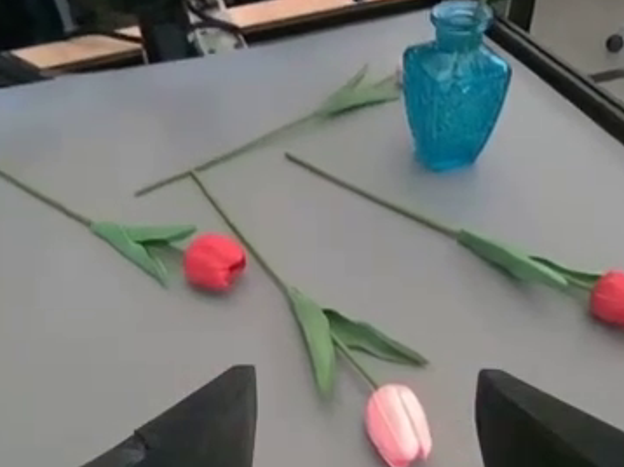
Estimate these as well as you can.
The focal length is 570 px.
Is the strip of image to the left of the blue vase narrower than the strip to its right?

No

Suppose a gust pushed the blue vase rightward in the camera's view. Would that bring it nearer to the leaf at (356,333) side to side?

No

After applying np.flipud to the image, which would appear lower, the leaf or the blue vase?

The blue vase

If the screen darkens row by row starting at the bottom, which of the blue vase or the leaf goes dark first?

The leaf

